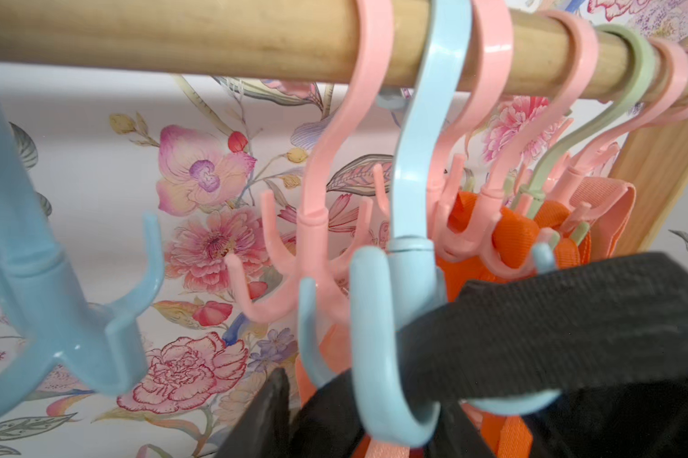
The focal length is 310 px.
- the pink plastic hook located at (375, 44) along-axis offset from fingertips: 0.7 in.
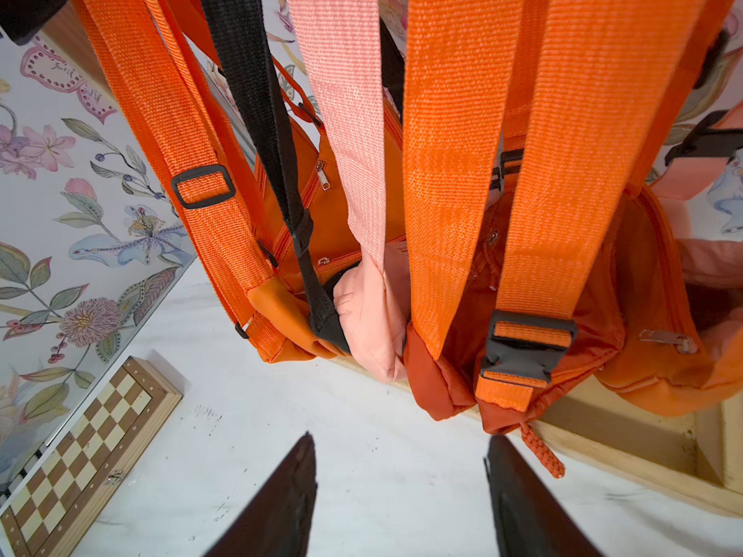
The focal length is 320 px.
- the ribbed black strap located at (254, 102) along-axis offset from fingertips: 4.6 in.
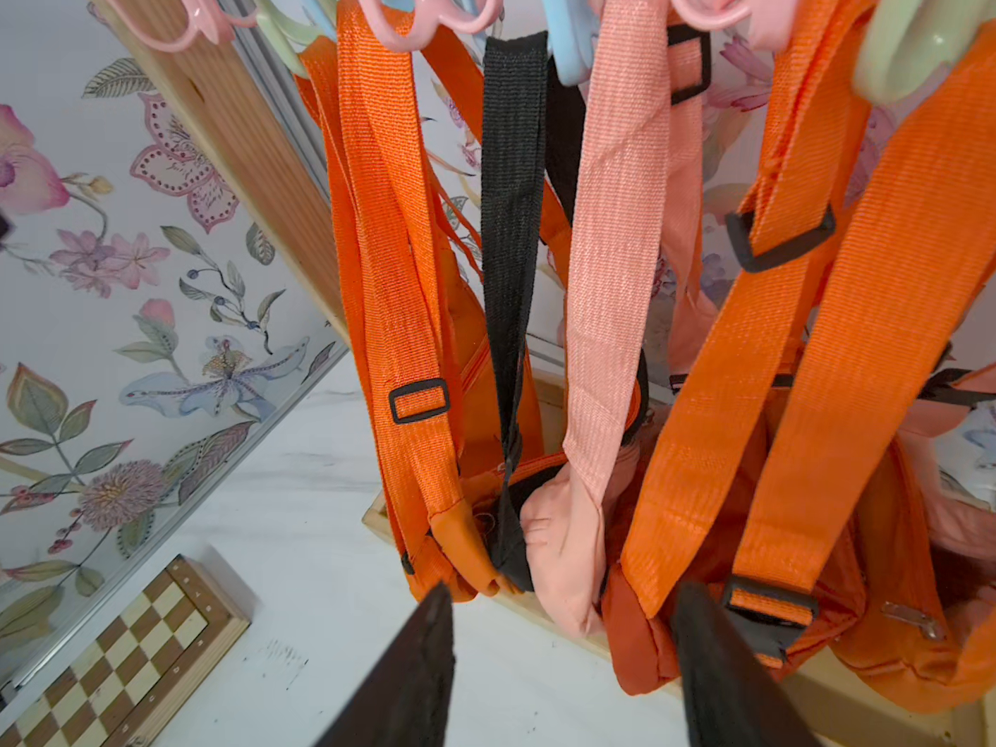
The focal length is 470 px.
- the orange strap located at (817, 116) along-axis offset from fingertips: 3.1 in.
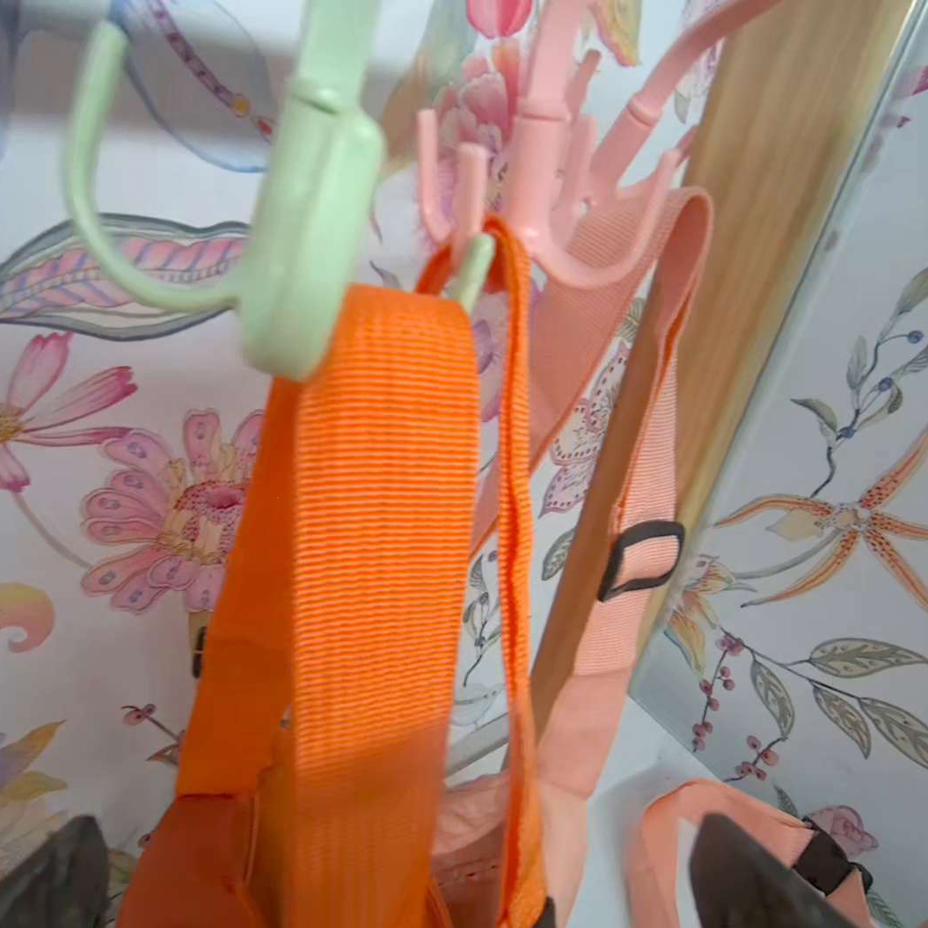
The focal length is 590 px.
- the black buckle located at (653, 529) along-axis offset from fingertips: 5.3 in.
